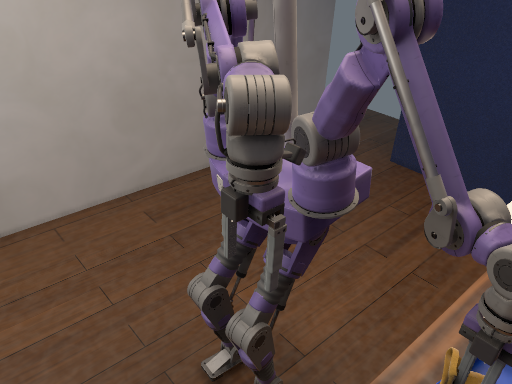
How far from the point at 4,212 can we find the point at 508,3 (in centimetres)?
282.7

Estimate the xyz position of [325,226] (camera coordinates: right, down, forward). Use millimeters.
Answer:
(175, 87, 1060)

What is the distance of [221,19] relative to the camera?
2.165ft

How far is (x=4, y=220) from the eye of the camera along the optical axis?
2.133 m

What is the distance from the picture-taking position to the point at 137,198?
2.527 m

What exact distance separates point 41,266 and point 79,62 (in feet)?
3.273

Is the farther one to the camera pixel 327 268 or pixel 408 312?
pixel 327 268

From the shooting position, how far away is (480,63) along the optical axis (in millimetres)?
2427

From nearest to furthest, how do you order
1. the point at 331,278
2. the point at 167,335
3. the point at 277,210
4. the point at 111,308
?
the point at 277,210
the point at 167,335
the point at 111,308
the point at 331,278

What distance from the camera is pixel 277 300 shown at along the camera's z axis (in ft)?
3.872

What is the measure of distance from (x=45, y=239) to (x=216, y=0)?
1.822m

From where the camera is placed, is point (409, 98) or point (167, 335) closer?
point (409, 98)

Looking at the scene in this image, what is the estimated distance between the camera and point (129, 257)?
6.762 ft

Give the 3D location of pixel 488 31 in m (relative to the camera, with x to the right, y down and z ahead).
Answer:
(1.294, -0.893, 2.344)

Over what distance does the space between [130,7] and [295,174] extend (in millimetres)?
1632

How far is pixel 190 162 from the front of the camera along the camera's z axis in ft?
9.143

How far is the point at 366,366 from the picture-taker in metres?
1.578

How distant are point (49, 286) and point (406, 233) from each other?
71.43 inches

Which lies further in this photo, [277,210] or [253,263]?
[253,263]

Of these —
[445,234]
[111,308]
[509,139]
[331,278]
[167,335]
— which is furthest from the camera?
[509,139]

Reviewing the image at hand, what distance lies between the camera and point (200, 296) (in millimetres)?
1276

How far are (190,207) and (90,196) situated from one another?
56.7cm

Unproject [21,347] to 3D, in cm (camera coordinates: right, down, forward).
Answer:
(-88.6, 58.8, 159.2)
